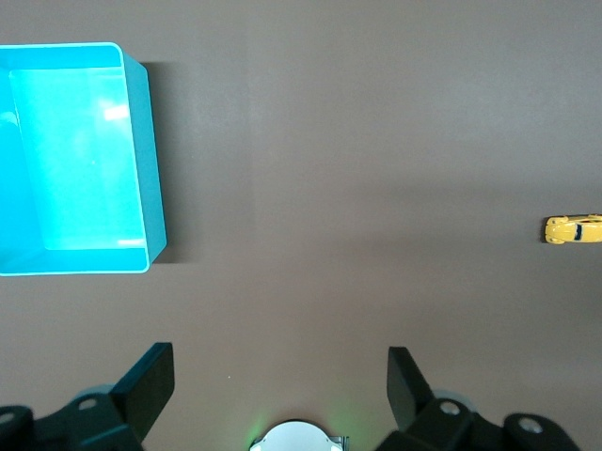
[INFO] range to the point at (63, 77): 57.6 centimetres.
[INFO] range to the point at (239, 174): 61.3 centimetres.
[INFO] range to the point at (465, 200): 62.4 centimetres.
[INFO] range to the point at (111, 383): 70.9 centimetres.
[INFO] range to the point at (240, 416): 72.7 centimetres.
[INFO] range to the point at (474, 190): 62.0 centimetres.
